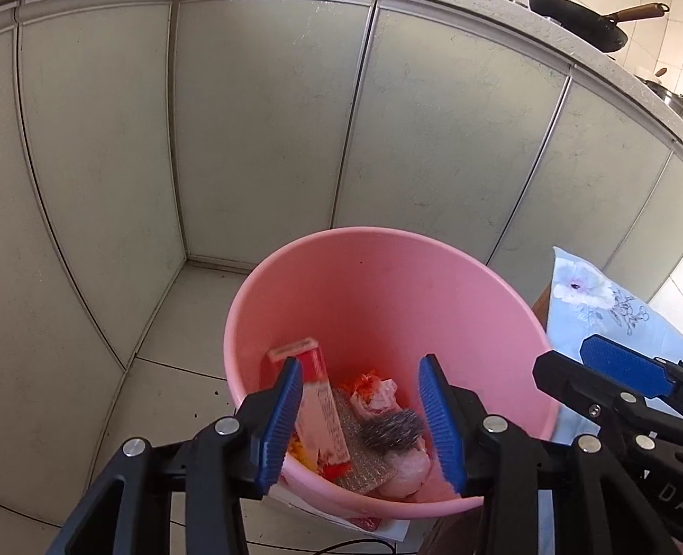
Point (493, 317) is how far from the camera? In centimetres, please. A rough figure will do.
About 25 centimetres from the camera.

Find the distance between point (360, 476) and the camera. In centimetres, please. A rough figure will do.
28 centimetres from the camera.

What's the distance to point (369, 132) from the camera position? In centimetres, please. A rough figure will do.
Depth: 58 centimetres.

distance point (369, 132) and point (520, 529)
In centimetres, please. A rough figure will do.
That's roughly 63 centimetres.

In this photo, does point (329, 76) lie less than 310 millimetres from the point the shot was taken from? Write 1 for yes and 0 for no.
0

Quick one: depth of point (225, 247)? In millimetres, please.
The depth is 794 millimetres.

